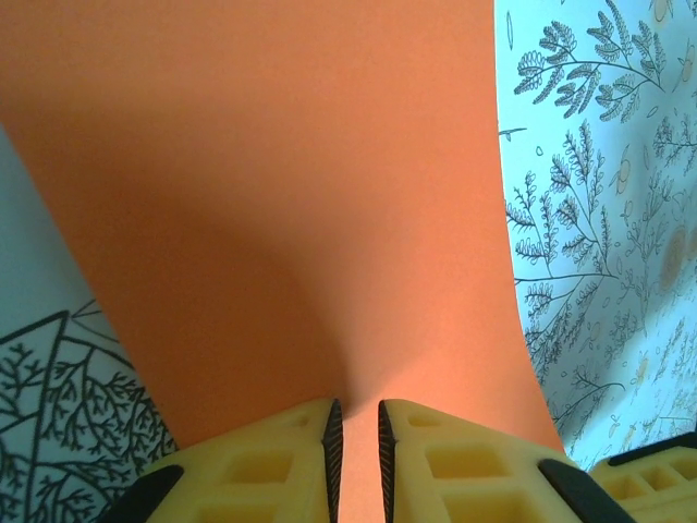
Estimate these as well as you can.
Q1. What's the distance between the point at (521, 181) and the point at (284, 352)? Give it in cm. A rough figure will do.
A1. About 8 cm

Q2. Checking: how far is the point at (174, 220) from my camera right now? Give it in cm. A rough figure will do.
A2. About 6 cm

Q3. Depth of the point at (521, 181) from the viewer? Give it in cm. A rough figure will do.
A3. About 12 cm

